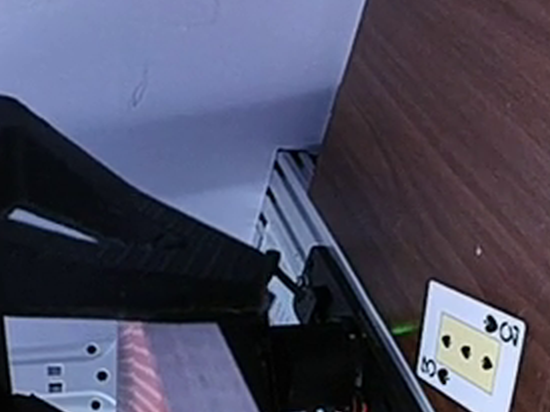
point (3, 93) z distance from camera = 51 cm
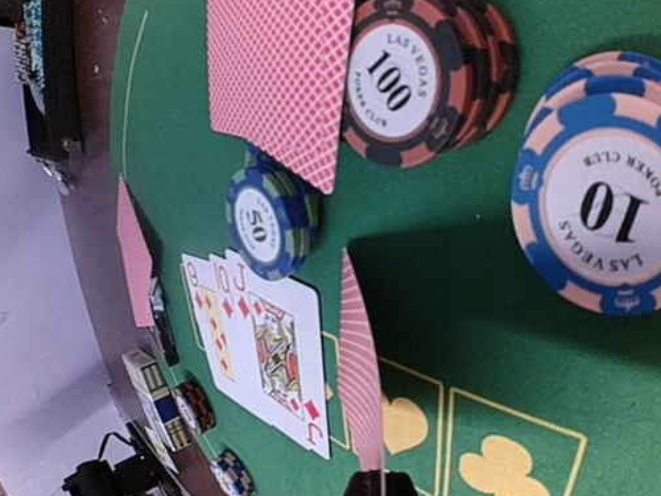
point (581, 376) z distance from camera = 9 cm
